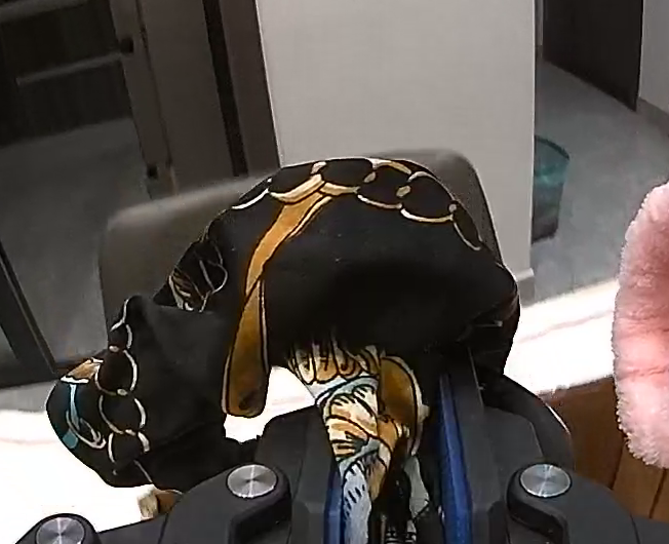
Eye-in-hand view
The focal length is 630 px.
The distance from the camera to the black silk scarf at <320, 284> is 0.09 m.
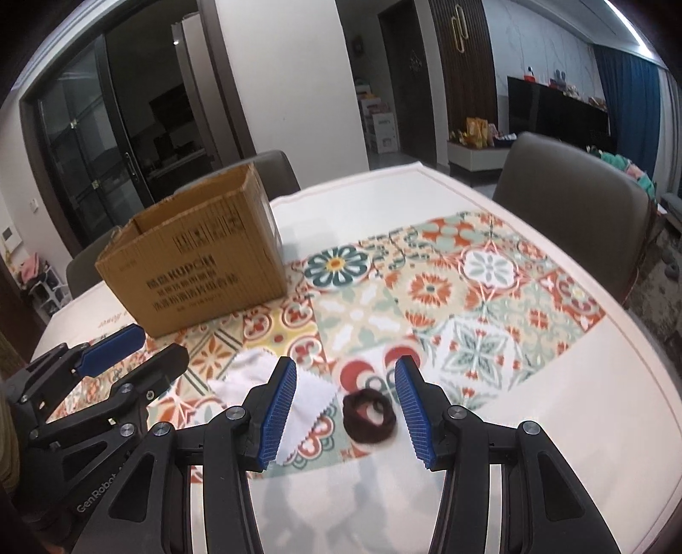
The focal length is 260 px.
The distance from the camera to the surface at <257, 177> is 0.31 m.
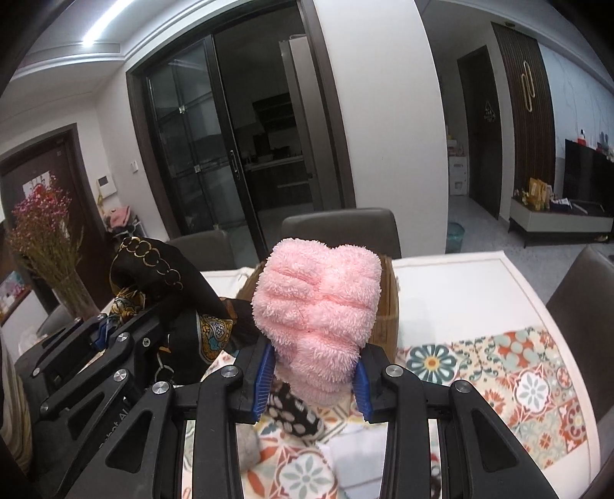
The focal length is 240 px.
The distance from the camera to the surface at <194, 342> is 0.12 m.
